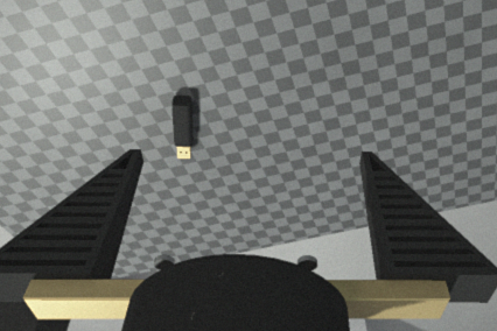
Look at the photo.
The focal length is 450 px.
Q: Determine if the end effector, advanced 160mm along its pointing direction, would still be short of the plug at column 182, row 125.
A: No.
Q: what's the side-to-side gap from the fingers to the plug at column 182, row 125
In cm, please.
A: Left by 5.1cm.
